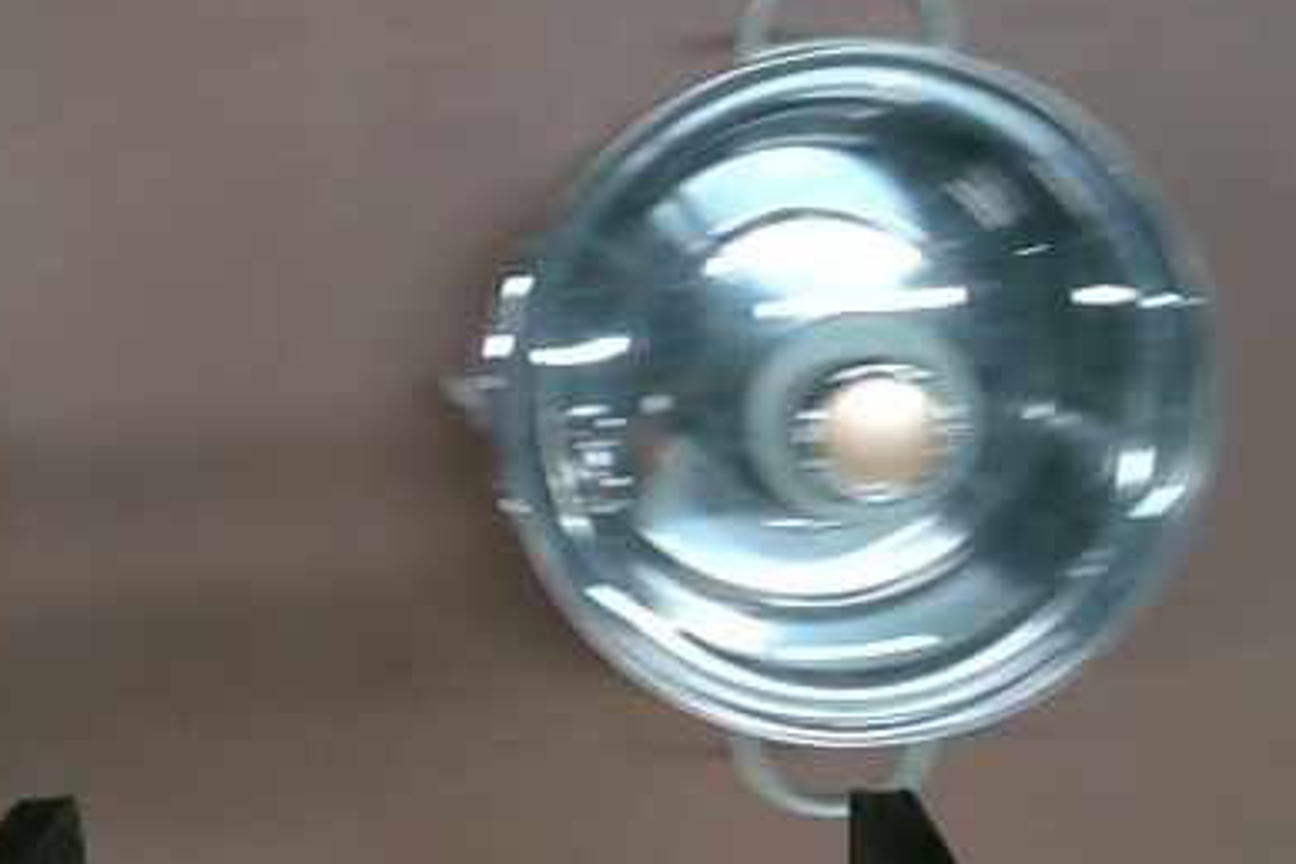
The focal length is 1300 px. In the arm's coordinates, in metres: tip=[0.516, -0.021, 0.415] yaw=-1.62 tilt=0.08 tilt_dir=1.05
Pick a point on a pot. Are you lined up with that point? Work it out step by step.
Pot: pixel (869, 423)
Where the gripper would land: (582, 429)
Offset right in the image ≈ 0.093 m
Offset up in the image ≈ 0.015 m
Image right, in the arm's axes = (cos(yaw), sin(yaw)) = (cos(-1.62), sin(-1.62)) = (-0.049, -0.999)
Image up, in the arm's axes = (-sin(yaw), cos(yaw)) = (0.999, -0.049)
Move = offset right * image right + offset up * image up = 0.093 * (-0.049, -0.999) + 0.015 * (0.999, -0.049) = (0.010, -0.094) m
Target = tip + move = (0.516, -0.021) + (0.010, -0.094) = (0.526, -0.115) m
Distance to move = sqrt(0.010^2 + (-0.094)^2) = 0.095 m
Lined up (within 0.02 m)? 0.095 >= 0.02, so no
